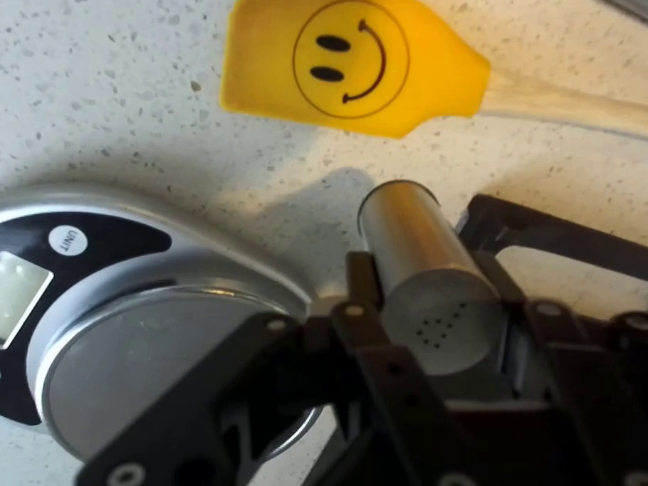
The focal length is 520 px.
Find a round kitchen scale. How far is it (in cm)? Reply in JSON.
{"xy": [70, 237], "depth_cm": 22.6}
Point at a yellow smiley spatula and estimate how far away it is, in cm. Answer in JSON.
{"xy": [353, 58], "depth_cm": 21.8}
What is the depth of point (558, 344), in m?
0.108
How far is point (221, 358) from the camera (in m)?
0.107
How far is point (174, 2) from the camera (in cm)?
20.5
